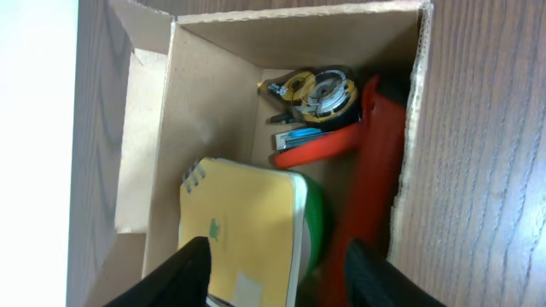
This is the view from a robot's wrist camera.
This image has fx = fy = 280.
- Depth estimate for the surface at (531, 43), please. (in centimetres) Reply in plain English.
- Looking through the camera, the surface at (531, 43) is about 16.1 centimeters away.
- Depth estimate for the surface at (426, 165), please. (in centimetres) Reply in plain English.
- Looking through the camera, the surface at (426, 165) is about 18.6 centimeters away.
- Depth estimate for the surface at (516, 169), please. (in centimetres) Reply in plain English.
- Looking through the camera, the surface at (516, 169) is about 16.3 centimeters away.
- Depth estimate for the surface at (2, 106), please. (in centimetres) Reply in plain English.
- Looking through the camera, the surface at (2, 106) is about 33.9 centimeters away.
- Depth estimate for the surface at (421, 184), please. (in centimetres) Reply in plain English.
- Looking through the camera, the surface at (421, 184) is about 18.7 centimeters away.
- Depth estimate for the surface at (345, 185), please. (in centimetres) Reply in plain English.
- Looking through the camera, the surface at (345, 185) is about 21.1 centimeters away.
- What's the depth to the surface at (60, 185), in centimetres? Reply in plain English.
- In camera coordinates, the surface at (60, 185) has a depth of 40.0 centimeters.
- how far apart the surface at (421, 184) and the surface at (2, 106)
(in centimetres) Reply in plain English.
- From the surface at (421, 184) to the surface at (2, 106) it is 46.9 centimeters.
